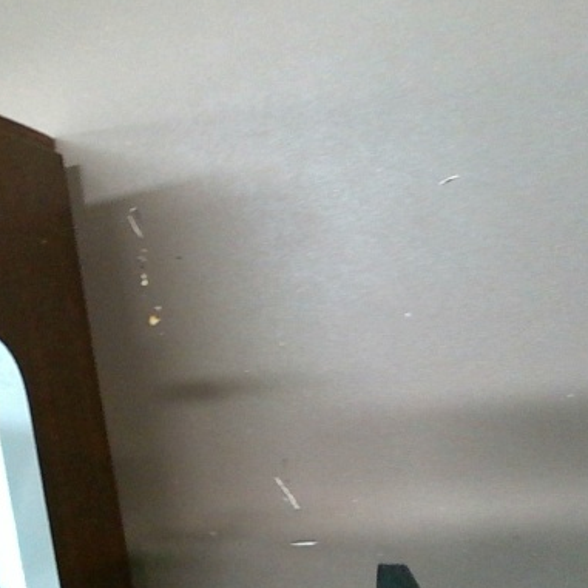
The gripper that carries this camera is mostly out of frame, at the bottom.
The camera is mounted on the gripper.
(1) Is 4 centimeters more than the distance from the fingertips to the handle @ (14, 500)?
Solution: no
